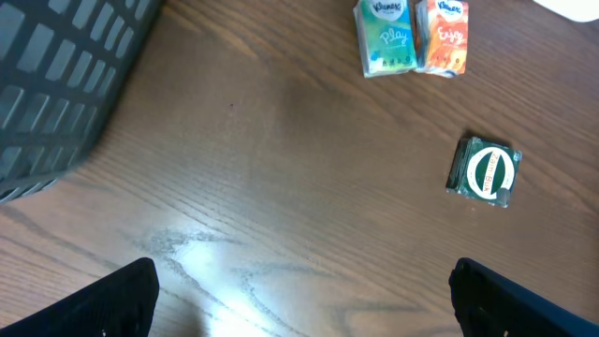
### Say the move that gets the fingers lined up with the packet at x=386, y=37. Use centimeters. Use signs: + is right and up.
(8.3, 5.7)

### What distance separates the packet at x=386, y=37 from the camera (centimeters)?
29.9

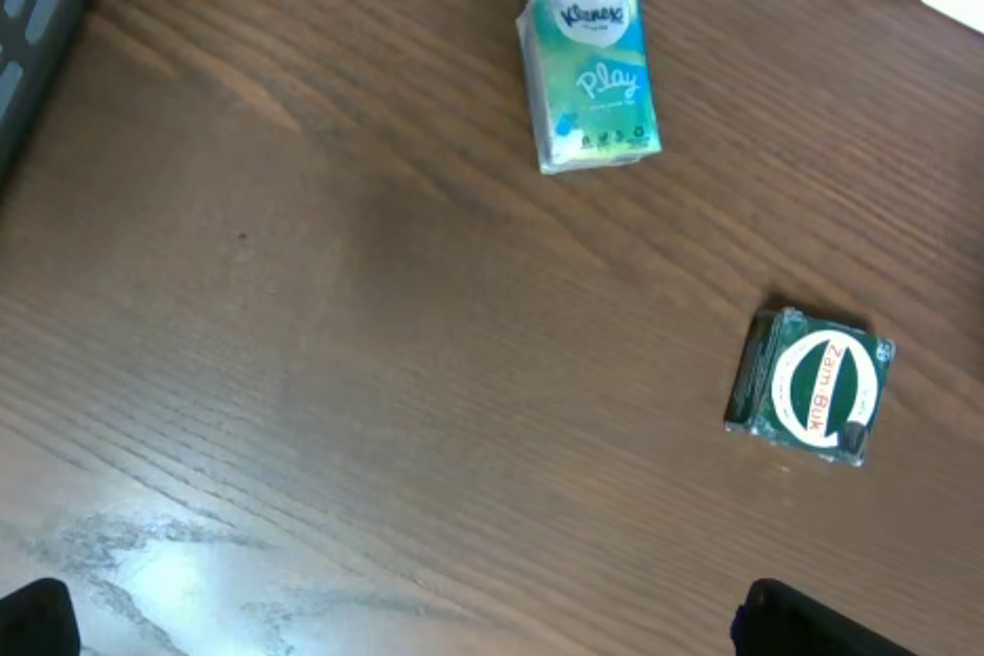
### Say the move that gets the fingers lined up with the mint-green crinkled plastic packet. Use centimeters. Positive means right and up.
(8.3, 5.7)

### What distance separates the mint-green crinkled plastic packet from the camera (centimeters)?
29.9

